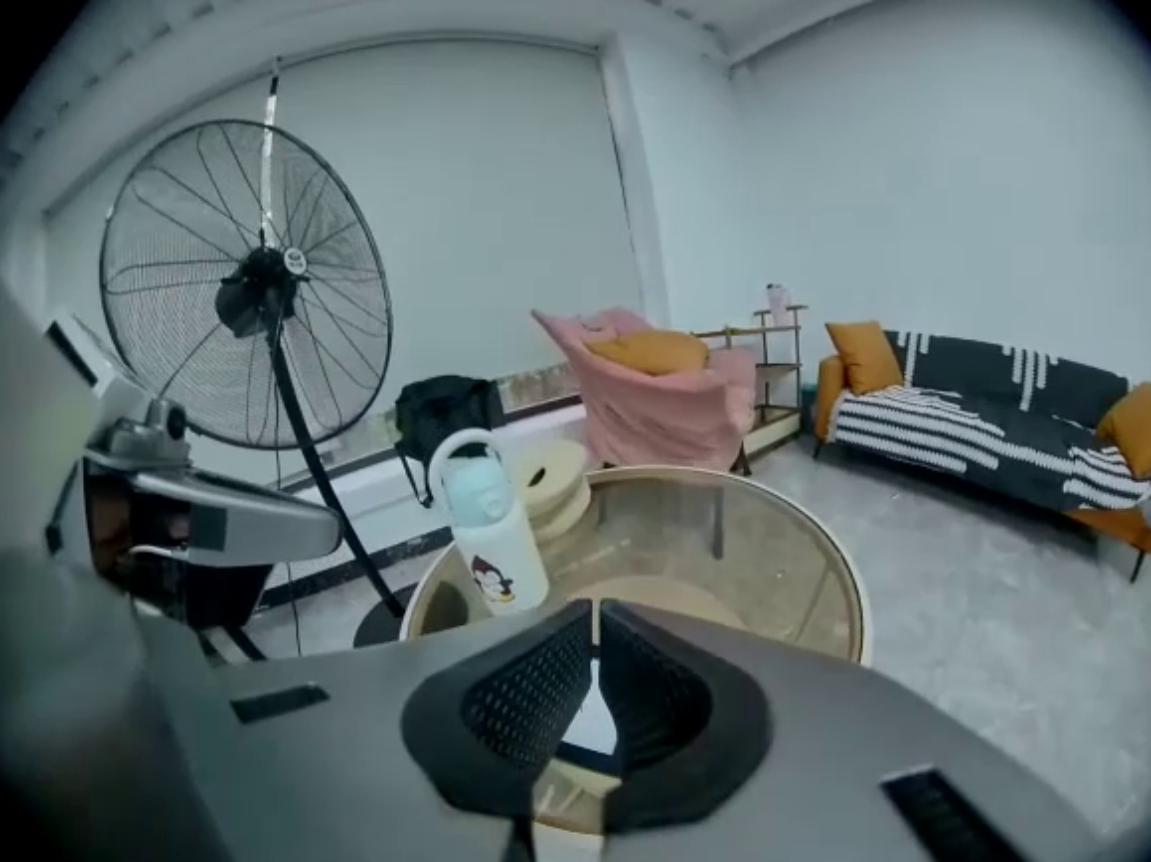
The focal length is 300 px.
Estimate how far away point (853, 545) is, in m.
0.833
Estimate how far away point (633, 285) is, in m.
1.459
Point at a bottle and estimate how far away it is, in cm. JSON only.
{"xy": [493, 539], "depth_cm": 28.2}
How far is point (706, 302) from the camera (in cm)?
146.0
